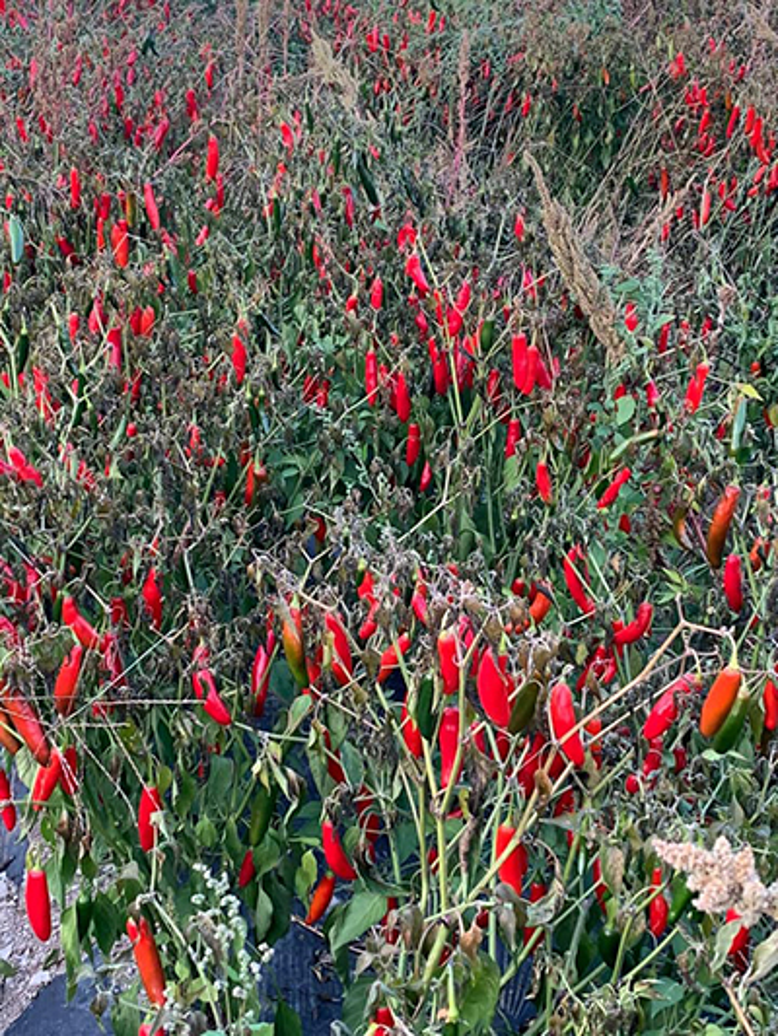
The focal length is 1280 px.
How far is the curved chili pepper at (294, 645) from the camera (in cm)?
150.1
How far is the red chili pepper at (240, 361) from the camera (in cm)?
226.2
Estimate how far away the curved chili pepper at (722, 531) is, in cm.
163.0
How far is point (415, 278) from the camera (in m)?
2.48
